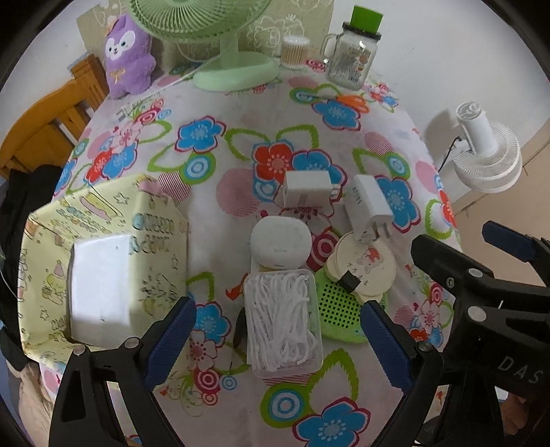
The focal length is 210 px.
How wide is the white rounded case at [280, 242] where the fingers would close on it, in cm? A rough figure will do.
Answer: I'd say 5 cm.
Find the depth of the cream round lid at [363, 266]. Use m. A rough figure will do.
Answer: 0.20 m.
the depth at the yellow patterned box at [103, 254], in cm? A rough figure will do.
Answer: Somewhere near 19 cm.
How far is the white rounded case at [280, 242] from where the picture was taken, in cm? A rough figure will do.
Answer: Maybe 18 cm.
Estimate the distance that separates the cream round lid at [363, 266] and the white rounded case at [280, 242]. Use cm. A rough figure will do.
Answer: Close to 9 cm.
